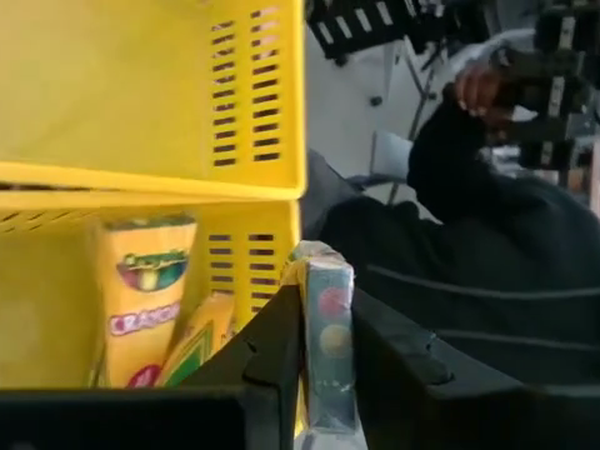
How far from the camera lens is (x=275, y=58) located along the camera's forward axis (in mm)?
202

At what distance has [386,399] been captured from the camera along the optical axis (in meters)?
0.072

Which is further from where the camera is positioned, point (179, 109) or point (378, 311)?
point (179, 109)

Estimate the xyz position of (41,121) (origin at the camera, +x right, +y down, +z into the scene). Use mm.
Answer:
(-106, -42, 160)

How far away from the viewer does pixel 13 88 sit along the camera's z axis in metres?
0.152

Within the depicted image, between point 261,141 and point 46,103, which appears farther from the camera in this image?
point 261,141

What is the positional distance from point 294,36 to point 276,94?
28 millimetres

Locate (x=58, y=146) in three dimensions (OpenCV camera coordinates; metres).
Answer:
(-0.101, -0.033, 0.165)

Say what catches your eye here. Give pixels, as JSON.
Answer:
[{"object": "yellow crayon box", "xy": [146, 300]}]

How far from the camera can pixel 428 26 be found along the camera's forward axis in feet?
2.528

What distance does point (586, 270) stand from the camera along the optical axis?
477 millimetres

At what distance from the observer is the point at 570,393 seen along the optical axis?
35mm

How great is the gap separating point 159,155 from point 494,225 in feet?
1.495

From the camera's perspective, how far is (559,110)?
372mm

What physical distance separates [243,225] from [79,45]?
0.109m

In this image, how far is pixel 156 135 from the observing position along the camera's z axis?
200mm

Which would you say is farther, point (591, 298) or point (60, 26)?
point (591, 298)

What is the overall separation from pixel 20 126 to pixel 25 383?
10.1 centimetres
